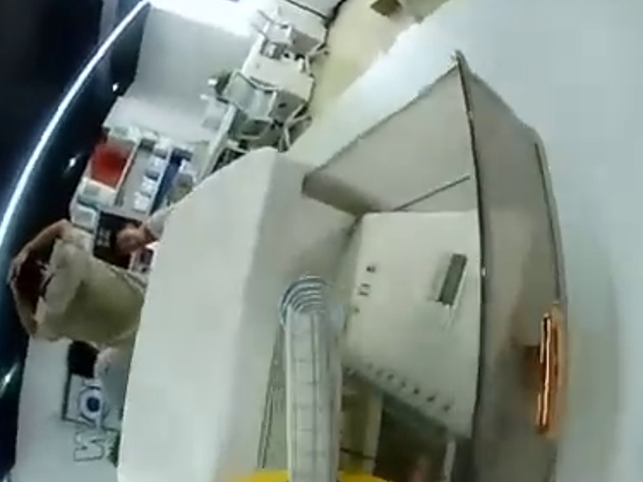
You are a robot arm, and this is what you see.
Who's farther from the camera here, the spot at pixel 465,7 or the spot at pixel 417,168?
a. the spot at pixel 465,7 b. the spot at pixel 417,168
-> a.
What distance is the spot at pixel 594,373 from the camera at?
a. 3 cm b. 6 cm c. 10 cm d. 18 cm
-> d.
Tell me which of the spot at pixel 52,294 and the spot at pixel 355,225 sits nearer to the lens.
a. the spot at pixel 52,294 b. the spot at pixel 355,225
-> b.
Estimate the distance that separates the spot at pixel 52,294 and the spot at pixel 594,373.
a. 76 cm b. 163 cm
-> b.
